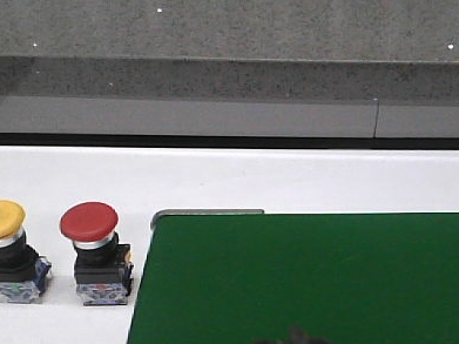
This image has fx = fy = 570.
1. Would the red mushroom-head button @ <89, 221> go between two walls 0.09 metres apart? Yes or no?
yes
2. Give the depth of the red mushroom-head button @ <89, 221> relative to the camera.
It's roughly 0.395 metres from the lens.
